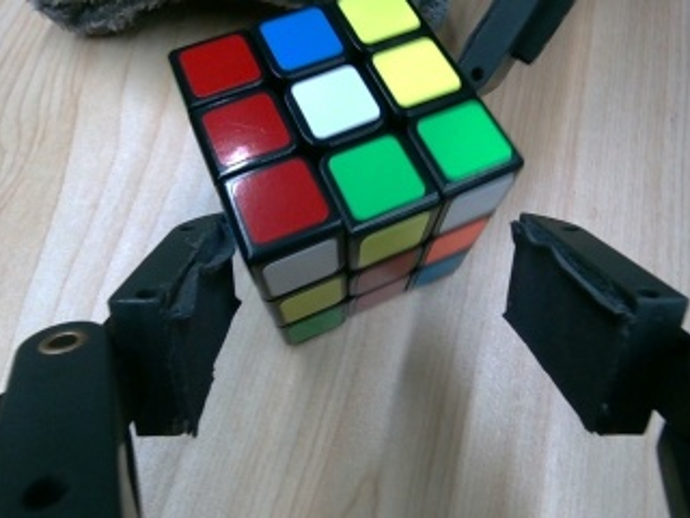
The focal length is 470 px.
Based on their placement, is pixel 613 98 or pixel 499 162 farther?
pixel 613 98

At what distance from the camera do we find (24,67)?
17.5 centimetres

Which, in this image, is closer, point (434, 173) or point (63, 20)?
point (434, 173)

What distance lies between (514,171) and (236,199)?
49 mm

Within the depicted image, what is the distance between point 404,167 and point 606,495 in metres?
0.100

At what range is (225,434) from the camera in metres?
0.124

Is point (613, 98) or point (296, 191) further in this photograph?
point (613, 98)

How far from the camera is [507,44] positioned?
0.108m

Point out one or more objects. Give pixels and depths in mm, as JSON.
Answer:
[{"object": "cube", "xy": [348, 106], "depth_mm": 86}, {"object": "table", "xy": [14, 160], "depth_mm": 159}]

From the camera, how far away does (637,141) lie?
0.157m

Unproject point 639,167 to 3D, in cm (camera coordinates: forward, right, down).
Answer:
(15.4, 9.7, -3.0)

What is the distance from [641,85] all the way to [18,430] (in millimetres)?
200

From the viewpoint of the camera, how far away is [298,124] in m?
0.084

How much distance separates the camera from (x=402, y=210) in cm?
7.9

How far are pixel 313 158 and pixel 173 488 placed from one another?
3.68 inches

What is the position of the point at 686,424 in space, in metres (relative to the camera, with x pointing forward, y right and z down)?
(0.066, 0.048, 0.023)

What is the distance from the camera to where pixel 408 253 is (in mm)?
105

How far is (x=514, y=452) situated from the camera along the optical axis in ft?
0.397
